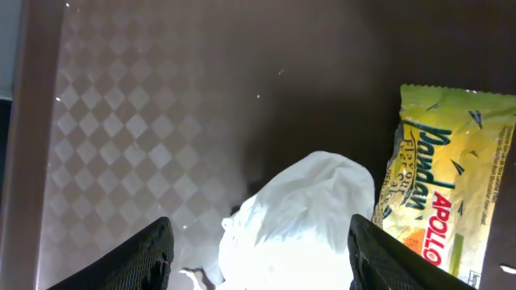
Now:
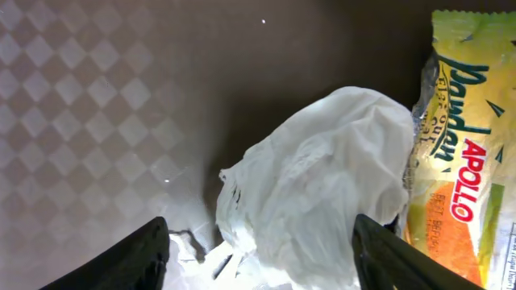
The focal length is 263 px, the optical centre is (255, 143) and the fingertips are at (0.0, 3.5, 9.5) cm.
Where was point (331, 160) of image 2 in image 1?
[307, 214]
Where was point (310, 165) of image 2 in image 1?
[289, 218]
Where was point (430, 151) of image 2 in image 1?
[400, 201]
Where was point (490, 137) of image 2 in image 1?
[454, 192]
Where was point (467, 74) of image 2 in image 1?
[434, 136]
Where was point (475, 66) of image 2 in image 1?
[441, 130]
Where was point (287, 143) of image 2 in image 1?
[272, 198]
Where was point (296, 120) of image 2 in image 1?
[278, 179]
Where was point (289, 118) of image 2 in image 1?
[273, 177]
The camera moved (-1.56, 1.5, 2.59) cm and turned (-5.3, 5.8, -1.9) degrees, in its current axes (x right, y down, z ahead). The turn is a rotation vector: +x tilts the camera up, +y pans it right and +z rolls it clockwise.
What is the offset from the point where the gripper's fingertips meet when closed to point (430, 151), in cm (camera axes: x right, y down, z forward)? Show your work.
Same point in image 1: (400, 201)
Lens distortion: small
Corrected for the turn = (400, 201) rotated by (5.3, -5.8, 1.9) degrees = (364, 178)
Shift in x = 364 - 430 = -66 px
Pixels from centre = 364 - 255 = 109 px
Depth = (focal length × move right - pixels from centre × move ahead) / shift = (263 × (-1.56) - 109 × 2.59) / (-66) = (-410.28 - 282.31) / (-66) = -692.59 / (-66) = 10.5 cm
Right of the camera = (x - centre x) × depth / focal length = (430 - 255) × 10.5 / 263 = 7.0 cm
Down from the camera = (y - centre y) × depth / focal length = (151 - 143) × 10.5 / 263 = 0.3 cm
From the fingertips = (right, down, depth) - fingertips = (7.0, 0.3, 10.5) - (0.0, 3.5, 9.5) = (7.0, -3.2, 1.0) cm
Between the fingers? no
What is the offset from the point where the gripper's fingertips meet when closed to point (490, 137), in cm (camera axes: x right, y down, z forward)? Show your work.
Same point in image 1: (454, 192)
Lens distortion: small
Corrected for the turn = (454, 192) rotated by (5.3, -5.8, 1.9) degrees = (412, 170)
Shift in x = 412 - 490 = -78 px
Pixels from centre = 412 - 255 = 157 px
Depth = (focal length × move right - pixels from centre × move ahead) / shift = (263 × (-1.56) - 157 × 2.59) / (-78) = (-410.28 - 406.63) / (-78) = -816.91 / (-78) = 10.5 cm
Right of the camera = (x - centre x) × depth / focal length = (490 - 255) × 10.5 / 263 = 9.4 cm
Down from the camera = (y - centre y) × depth / focal length = (137 - 143) × 10.5 / 263 = -0.2 cm
From the fingertips = (right, down, depth) - fingertips = (9.4, -0.2, 10.5) - (0.0, 3.5, 9.5) = (9.4, -3.7, 1.0) cm
Between the fingers? no
